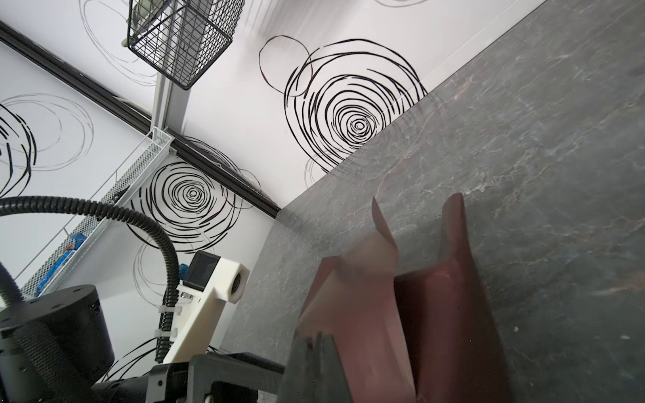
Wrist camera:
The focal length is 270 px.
what is distance of the point at (608, 41) to the camera
Tell me briefly. 22.5 centimeters from the camera.
Can you tell how far the point at (558, 4) is from the camera? Tell me briefly. About 29.4 centimeters from the camera.
Taking depth into account, what's the distance between the point at (207, 249) and the point at (608, 41)? Tell me briefly. Best guess: 80.9 centimeters.
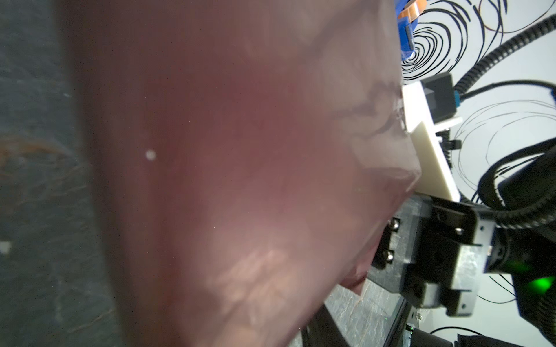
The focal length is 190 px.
what is distance of the point at (63, 87) to the camera
Tell me briefly. 7.4 centimeters from the camera.
Can you tell how far the point at (63, 18) is from the camera? Tell me briefly. About 7.6 centimeters from the camera.
Taking depth into account, what's the distance between the point at (63, 87) and the point at (479, 217)? Tell me briefly. Best guess: 20.8 centimeters.
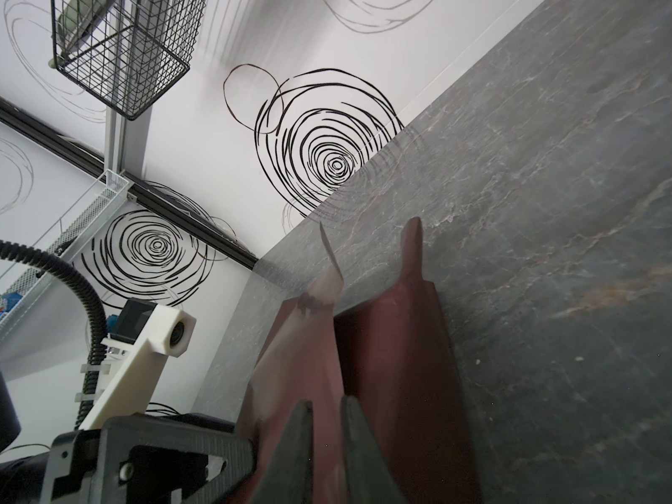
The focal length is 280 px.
what is distance of the point at (131, 254) to the camera
Tell me briefly. 68.4 centimeters from the camera.
Can you tell how far the point at (650, 35) is from the camera? Tell me briefly. About 18.5 centimeters from the camera.
Taking depth into account, what's the distance between the point at (131, 254) and the point at (442, 214)? Tell me briefly. Best guess: 74.0 centimeters.
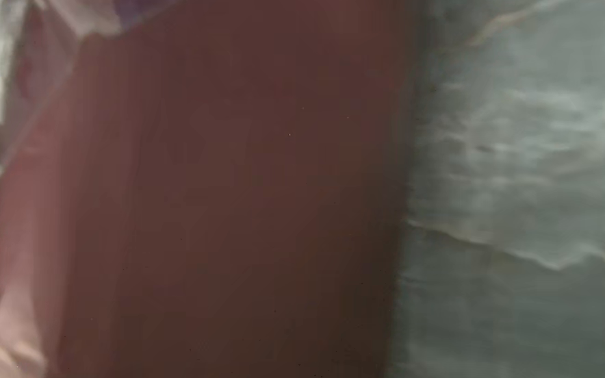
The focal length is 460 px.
what is distance of the point at (428, 335) to the camera
Tell me briefly. 10.5 centimeters from the camera.
Can you tell how far the point at (482, 120) is from the camera? Tell me briefly. About 10.7 centimeters from the camera.
Taking depth into account, what's the distance between the point at (515, 182) and the point at (513, 253)? Tell me briefly. Best guess: 1.2 centimeters.
